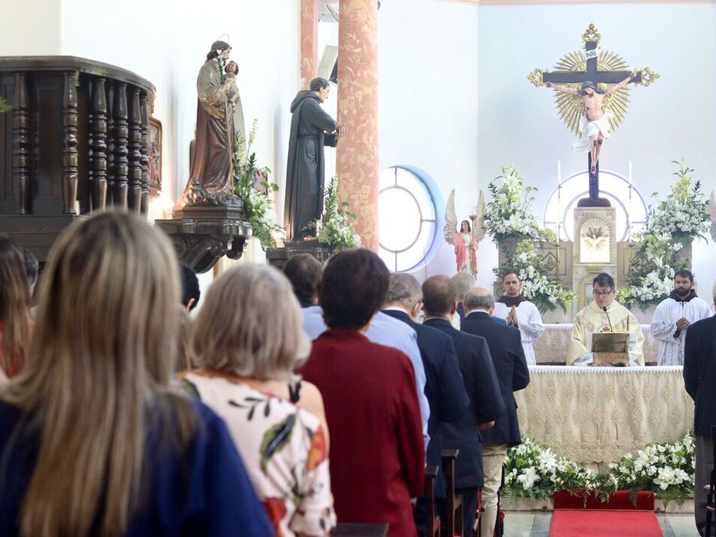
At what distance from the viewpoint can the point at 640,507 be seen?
918cm

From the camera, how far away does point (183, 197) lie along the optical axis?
894 centimetres

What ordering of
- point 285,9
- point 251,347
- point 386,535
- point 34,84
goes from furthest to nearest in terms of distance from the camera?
1. point 285,9
2. point 34,84
3. point 386,535
4. point 251,347

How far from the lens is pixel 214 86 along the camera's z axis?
29.4ft

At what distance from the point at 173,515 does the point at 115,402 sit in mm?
201

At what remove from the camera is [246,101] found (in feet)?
39.8

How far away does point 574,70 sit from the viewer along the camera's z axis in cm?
2067

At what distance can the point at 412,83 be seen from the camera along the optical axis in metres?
20.4

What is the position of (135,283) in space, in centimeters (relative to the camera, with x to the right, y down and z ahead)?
(-34, 2, 173)

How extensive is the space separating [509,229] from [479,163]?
3.65m

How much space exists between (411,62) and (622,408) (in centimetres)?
1217

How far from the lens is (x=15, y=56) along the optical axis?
588 centimetres

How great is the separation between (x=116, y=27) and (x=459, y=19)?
47.5 ft

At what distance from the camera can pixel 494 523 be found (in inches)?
288

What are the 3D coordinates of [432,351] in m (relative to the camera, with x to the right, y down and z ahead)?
(0.32, 0.36, 4.91)

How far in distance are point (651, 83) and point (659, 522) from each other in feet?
44.1

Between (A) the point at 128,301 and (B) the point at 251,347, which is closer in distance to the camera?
(A) the point at 128,301

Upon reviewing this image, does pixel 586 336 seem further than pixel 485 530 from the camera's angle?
Yes

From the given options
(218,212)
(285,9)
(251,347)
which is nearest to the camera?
(251,347)

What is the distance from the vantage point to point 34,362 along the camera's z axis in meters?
1.78

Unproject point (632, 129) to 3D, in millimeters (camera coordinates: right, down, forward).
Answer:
(5179, -2632, 21121)

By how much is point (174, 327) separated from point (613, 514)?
7857 mm

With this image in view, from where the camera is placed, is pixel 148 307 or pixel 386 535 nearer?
pixel 148 307
